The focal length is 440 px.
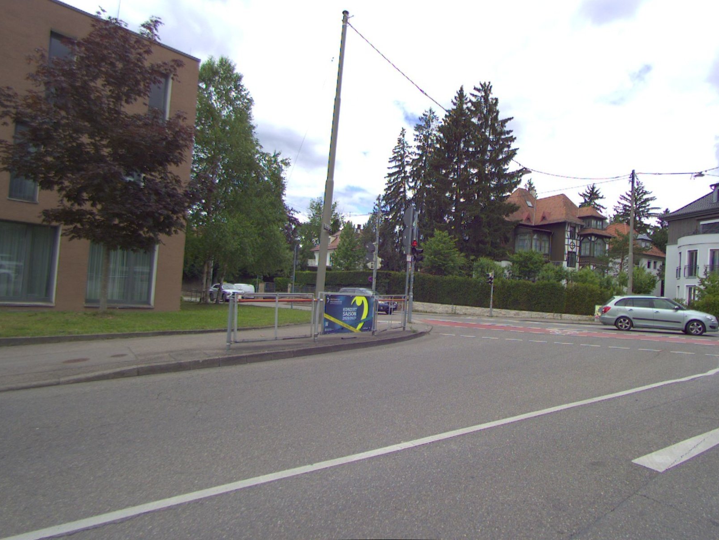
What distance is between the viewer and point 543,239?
5785cm

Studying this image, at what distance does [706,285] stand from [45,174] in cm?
4136

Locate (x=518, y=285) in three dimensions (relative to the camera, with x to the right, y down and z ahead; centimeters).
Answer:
(1219, 118, 3313)

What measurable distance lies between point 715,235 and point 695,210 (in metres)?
5.75

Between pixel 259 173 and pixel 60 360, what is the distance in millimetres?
15530

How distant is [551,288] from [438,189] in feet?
59.0

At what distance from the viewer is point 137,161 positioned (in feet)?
40.6

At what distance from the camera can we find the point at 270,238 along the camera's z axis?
2204cm

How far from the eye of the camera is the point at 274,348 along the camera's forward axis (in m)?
9.24

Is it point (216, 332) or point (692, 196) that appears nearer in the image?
point (216, 332)

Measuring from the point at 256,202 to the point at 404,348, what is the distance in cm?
1505

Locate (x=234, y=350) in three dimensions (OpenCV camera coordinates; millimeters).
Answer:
(-2447, 1515, 8899)

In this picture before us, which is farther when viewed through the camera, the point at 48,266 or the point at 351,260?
the point at 351,260

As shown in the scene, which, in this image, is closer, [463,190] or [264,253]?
[264,253]

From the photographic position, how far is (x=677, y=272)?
39314 millimetres

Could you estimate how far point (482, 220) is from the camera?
46316 millimetres

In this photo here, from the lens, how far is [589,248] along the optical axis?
55.5m

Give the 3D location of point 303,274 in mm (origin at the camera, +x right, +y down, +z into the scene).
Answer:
(-5686, 479, 46265)

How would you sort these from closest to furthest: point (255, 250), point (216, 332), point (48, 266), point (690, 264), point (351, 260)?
1. point (216, 332)
2. point (48, 266)
3. point (255, 250)
4. point (690, 264)
5. point (351, 260)

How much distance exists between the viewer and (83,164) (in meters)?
11.4

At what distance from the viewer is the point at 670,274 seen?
43.4m

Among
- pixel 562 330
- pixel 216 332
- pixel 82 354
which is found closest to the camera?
pixel 82 354

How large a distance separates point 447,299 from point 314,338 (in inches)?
1064
